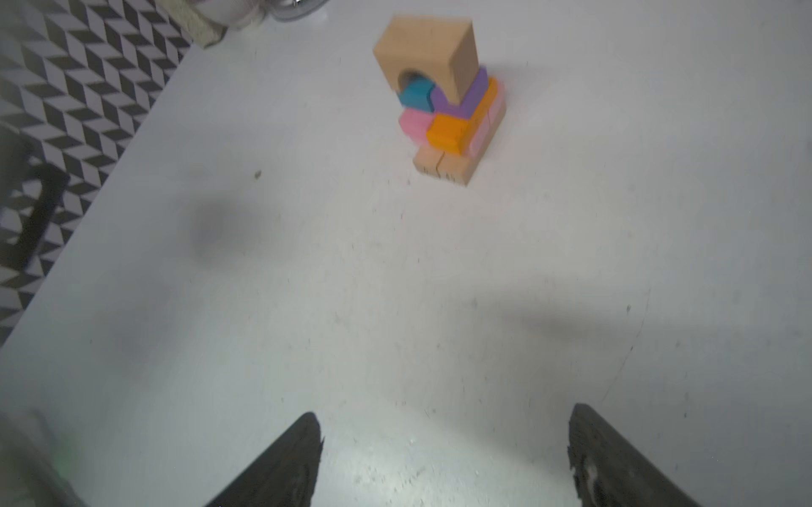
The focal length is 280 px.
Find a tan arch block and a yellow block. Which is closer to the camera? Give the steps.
Tan arch block: at (426, 46), depth ≈ 17.1 cm
Yellow block: at (449, 134), depth ≈ 20.0 cm
Comparison: 17.1 < 20.0
Closer to the camera: tan arch block
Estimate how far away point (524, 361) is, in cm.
17.7
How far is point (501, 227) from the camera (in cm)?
21.0
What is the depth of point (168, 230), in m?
0.33
